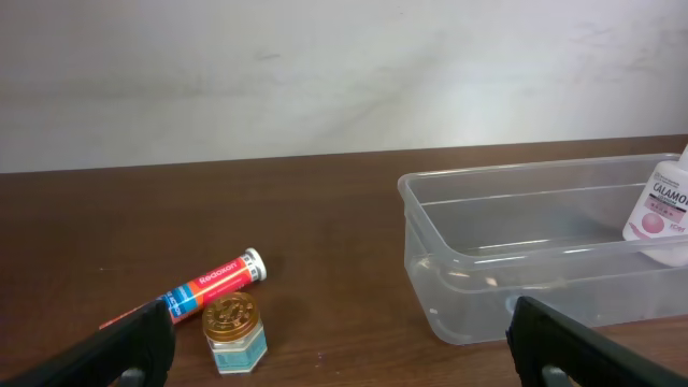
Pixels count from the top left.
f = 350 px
**Question:** If the gripper moved sideways into the bottle at [658, 219], which side of the gripper, right or left, would lead into the contact, as the camera sees it?
**Answer:** right

**Question:** With the least rotation, the arm should get the bottle at [658, 219] off the edge of the image. Should the camera yaw right or left?
**Answer:** left

